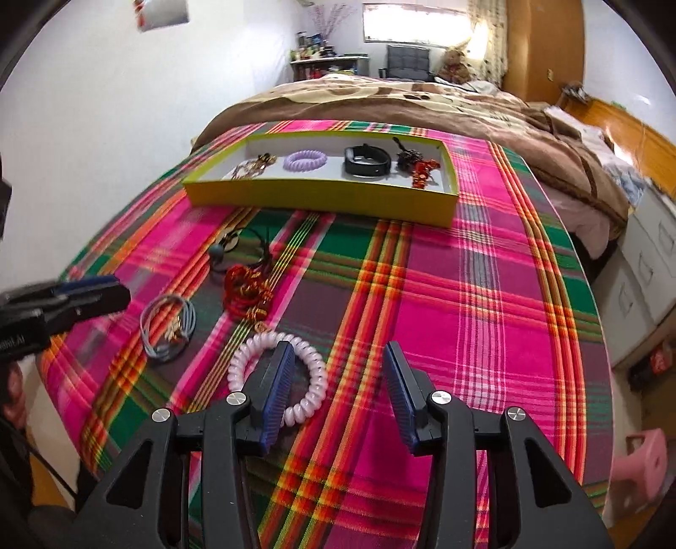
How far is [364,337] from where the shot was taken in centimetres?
14.4

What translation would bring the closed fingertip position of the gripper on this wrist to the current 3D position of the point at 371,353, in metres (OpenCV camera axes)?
(0.018, 0.002, 0.008)

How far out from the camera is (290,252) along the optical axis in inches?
7.66

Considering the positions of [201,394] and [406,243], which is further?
[406,243]

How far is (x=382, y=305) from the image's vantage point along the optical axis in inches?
6.22

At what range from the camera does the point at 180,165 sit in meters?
0.364

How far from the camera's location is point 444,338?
13.9cm

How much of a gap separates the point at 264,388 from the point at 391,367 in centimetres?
5.2

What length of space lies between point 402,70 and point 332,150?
261.2cm

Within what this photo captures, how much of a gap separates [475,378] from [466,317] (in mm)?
41

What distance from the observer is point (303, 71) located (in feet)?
6.788

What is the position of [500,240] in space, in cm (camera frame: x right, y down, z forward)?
(14.3, -3.7, 19.1)

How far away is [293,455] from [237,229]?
17.3cm

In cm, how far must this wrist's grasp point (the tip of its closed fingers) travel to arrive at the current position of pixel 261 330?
5.1

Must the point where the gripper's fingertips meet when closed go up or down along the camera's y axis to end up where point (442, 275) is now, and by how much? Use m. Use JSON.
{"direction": "up", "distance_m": 0.042}

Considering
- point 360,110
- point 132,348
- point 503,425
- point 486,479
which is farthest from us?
point 360,110

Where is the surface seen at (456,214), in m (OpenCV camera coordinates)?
(0.111, -0.064, 0.217)

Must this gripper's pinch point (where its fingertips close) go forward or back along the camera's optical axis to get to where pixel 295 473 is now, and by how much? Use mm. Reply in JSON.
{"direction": "back", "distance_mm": 33}

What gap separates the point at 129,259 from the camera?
20.9 cm

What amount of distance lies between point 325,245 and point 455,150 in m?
0.291

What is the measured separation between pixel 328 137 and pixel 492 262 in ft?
0.845

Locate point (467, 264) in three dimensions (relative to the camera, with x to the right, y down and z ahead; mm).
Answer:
(97, -14, 176)

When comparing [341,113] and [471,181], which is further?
[341,113]

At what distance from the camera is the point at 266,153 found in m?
0.302

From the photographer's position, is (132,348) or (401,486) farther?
(132,348)

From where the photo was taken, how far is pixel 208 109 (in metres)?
1.368

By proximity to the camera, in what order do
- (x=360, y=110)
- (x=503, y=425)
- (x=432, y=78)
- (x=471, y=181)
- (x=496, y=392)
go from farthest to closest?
1. (x=432, y=78)
2. (x=360, y=110)
3. (x=471, y=181)
4. (x=496, y=392)
5. (x=503, y=425)
